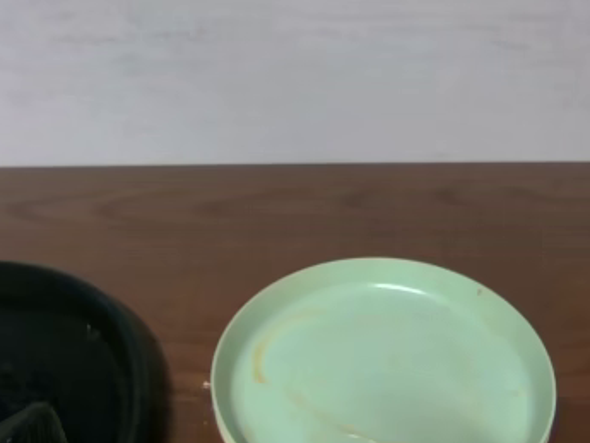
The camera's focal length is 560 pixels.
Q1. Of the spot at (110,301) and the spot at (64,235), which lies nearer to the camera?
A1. The spot at (110,301)

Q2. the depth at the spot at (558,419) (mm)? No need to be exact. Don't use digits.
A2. Two hundred ninety-six millimetres

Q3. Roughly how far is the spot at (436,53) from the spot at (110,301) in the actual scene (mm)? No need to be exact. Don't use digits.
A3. Three hundred eighty-seven millimetres

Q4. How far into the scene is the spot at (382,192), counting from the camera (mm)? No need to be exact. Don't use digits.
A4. Five hundred fifty-five millimetres

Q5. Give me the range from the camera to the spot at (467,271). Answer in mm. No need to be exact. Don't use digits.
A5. Four hundred twenty-seven millimetres

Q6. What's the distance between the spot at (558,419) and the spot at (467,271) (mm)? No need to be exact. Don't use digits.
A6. One hundred forty-nine millimetres

